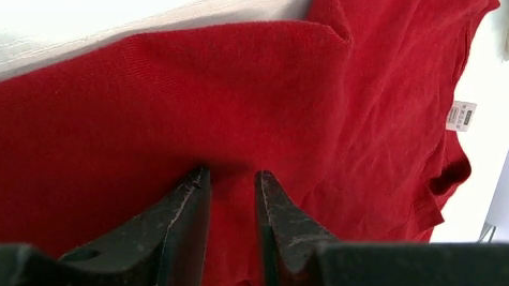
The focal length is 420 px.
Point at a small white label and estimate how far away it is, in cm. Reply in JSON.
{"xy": [462, 117], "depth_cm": 36.8}
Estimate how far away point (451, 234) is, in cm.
51.2
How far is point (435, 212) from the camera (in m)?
0.348
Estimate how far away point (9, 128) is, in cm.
9.7
